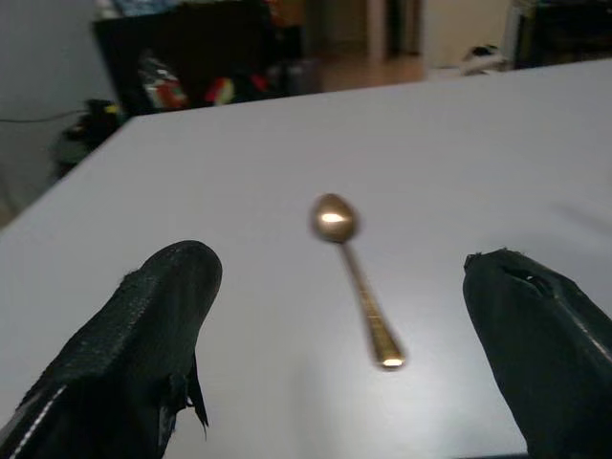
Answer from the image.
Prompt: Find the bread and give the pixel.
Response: I can't spot any bread.

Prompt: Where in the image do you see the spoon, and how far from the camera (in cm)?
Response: x=355, y=276, 28.3 centimetres

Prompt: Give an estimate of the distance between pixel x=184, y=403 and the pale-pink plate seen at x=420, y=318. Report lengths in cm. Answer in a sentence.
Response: I can't see the pale-pink plate here.

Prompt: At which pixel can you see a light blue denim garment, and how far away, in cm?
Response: No light blue denim garment in view, so I can't say.

